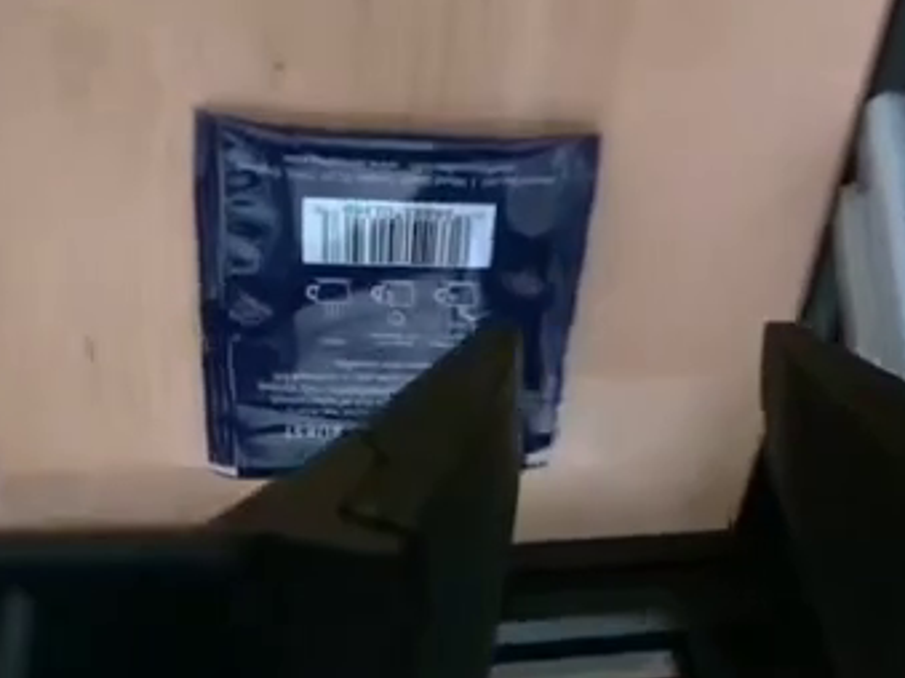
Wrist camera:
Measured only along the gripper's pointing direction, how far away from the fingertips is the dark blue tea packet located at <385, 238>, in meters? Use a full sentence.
Moving straight along its axis, the tool tip reaches the level of the dark blue tea packet located at <385, 238> after 0.043 m.
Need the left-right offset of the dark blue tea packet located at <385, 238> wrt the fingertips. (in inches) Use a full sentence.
Compared with the fingertips, the dark blue tea packet located at <385, 238> sits off to the side by 1.6 in left.
